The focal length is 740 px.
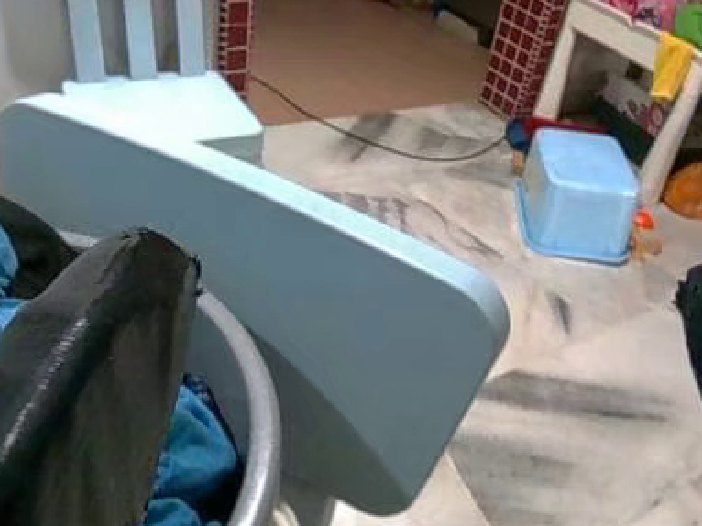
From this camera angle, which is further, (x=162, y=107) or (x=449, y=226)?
(x=449, y=226)

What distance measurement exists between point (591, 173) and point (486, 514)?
0.817 meters

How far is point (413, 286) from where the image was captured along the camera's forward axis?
16.21 inches

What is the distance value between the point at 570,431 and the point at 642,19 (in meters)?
1.092

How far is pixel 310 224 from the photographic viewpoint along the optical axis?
430 millimetres

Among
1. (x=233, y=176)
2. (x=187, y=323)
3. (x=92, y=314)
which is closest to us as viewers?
(x=92, y=314)

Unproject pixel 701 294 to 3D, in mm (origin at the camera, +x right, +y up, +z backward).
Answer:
(45, -4, -93)

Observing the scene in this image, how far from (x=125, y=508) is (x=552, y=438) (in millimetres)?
1204

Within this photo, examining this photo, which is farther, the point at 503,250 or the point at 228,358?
the point at 503,250

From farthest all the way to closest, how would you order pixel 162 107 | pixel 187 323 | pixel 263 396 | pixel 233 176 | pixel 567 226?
pixel 567 226, pixel 162 107, pixel 233 176, pixel 263 396, pixel 187 323

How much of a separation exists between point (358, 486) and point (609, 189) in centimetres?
121.6

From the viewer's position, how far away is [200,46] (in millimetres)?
1418

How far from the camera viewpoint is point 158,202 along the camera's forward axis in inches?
18.68

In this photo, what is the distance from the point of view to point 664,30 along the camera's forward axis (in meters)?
1.734

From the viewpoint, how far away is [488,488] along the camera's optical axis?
111.2cm

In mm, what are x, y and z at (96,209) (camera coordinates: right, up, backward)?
(-169, 35, -500)

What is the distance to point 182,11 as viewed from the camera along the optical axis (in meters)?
1.375

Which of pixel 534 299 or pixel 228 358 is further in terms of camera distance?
pixel 534 299

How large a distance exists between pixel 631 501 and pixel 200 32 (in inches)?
43.51

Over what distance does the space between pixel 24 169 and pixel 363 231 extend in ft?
0.842

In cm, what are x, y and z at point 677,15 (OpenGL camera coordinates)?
(77.2, 58.6, -171.6)

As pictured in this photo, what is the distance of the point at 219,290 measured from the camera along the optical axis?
477mm

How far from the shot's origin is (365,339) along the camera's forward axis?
0.439 meters
